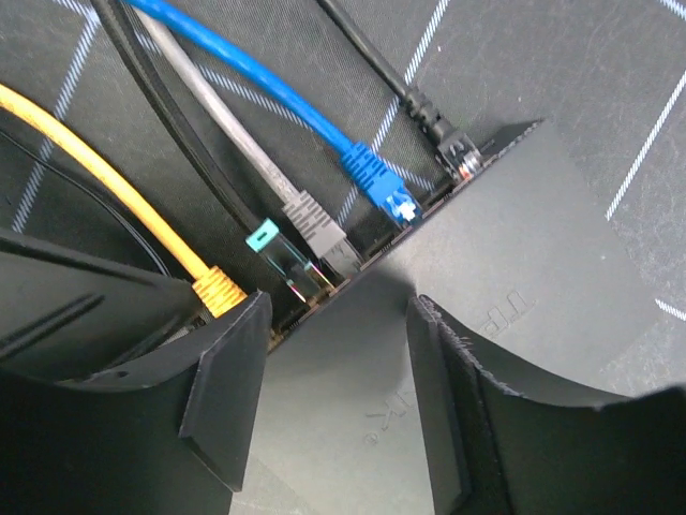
In the real scene, the switch at pixel column 515, row 279 and the teal boot at pixel column 281, row 259 are separated by 8.7 centimeters, point to point.
The switch at pixel column 515, row 279 has a depth from the camera of 15.7 centimeters.
The z-distance from the camera to the black power plug at pixel column 445, row 133 is 15.1 centimeters.
The spot at pixel column 449, row 34 appears at a camera distance of 15.8 centimeters.
From the black power plug at pixel column 445, row 133 to the spot at pixel column 11, row 175 it is 15.2 centimeters.
In camera coordinates, the teal boot at pixel column 281, row 259 has a depth of 14.8 centimeters.
